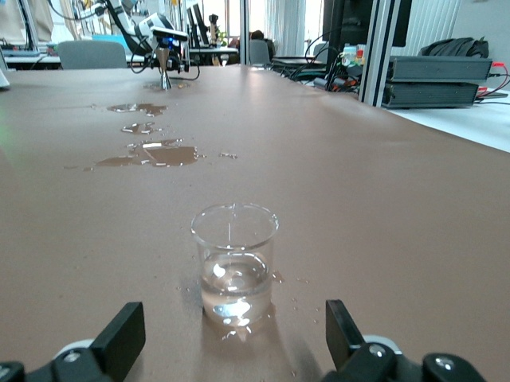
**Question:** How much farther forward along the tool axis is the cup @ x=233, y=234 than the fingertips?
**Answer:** 112 millimetres

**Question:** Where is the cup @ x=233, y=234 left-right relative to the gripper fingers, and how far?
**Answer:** 9 millimetres left

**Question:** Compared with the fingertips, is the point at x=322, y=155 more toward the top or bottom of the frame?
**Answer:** top

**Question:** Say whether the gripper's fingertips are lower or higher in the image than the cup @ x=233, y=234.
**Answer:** lower

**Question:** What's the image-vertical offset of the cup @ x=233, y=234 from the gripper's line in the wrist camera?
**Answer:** 9 millimetres up

